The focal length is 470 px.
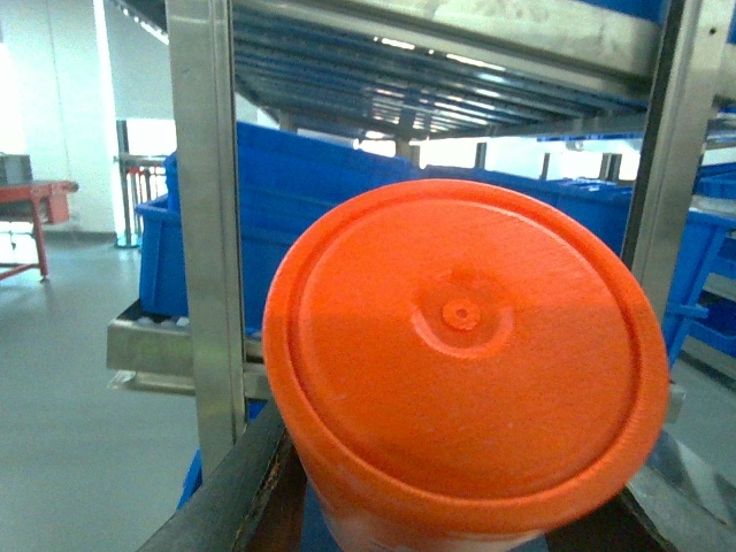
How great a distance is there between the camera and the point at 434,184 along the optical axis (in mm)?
66

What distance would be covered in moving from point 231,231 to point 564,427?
0.552 metres

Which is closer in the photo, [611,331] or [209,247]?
[611,331]

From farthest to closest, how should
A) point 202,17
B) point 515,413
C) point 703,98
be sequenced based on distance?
point 703,98
point 202,17
point 515,413

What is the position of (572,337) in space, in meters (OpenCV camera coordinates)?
(0.027, 0.007, 0.062)

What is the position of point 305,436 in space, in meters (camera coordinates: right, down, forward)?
(-0.009, 0.020, 0.061)

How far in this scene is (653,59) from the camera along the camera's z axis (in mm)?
565

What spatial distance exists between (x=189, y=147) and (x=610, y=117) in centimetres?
65.5

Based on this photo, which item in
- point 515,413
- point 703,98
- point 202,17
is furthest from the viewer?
point 703,98

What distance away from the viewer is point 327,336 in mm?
62

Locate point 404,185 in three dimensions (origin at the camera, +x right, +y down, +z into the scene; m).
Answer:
(0.004, -0.015, 0.067)

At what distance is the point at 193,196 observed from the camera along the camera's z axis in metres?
0.547

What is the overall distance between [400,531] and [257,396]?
2.075 feet

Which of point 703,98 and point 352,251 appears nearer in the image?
point 352,251

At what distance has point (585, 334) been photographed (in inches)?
2.46

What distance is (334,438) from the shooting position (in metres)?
0.060

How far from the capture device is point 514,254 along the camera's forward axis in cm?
6.4

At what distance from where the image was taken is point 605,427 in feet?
0.197

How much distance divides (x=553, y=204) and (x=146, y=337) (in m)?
0.634

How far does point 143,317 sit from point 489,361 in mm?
746

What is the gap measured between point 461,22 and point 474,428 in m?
0.562

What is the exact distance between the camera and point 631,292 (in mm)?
63
